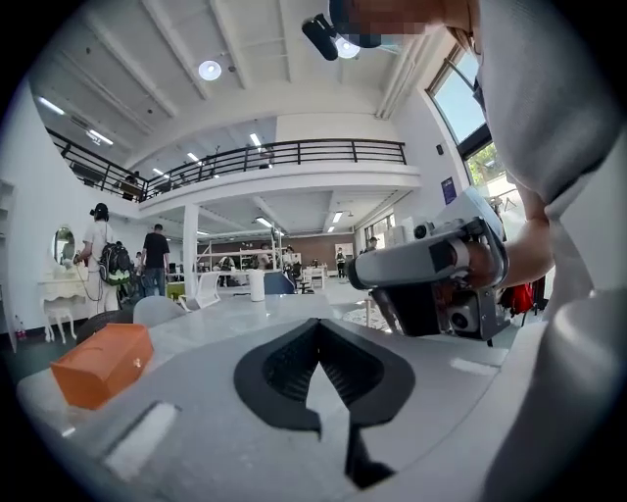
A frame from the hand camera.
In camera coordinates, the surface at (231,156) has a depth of 3183 millimeters.
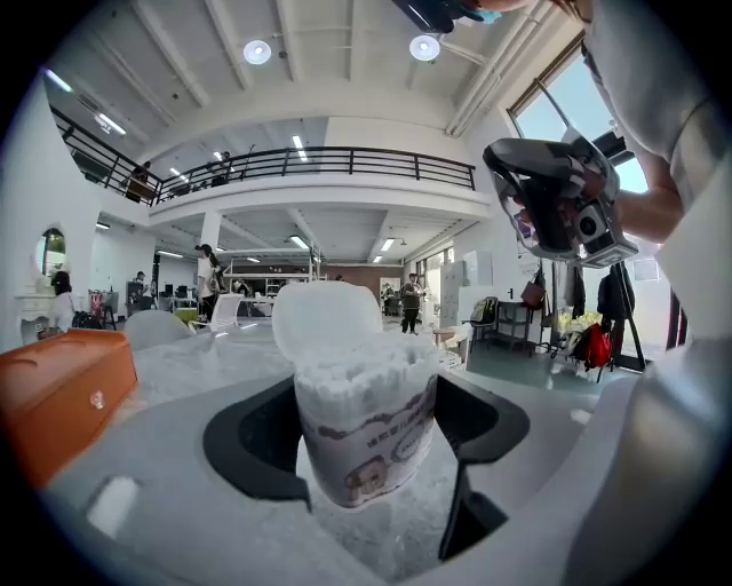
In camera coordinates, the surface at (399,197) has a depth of 2663 millimeters.
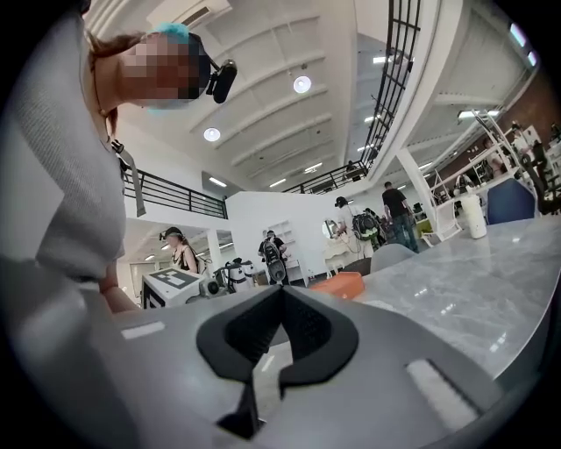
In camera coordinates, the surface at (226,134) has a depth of 4795 millimeters.
